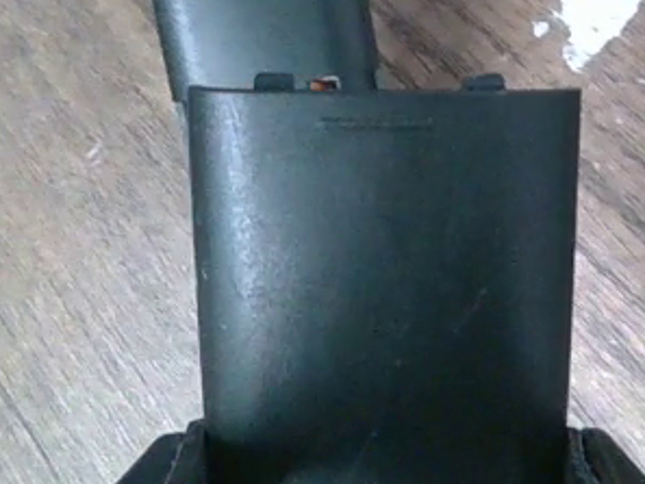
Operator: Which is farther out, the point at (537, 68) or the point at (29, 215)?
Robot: point at (29, 215)
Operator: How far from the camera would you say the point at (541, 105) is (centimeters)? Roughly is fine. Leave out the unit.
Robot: 8
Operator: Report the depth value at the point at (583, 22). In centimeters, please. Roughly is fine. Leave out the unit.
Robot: 17
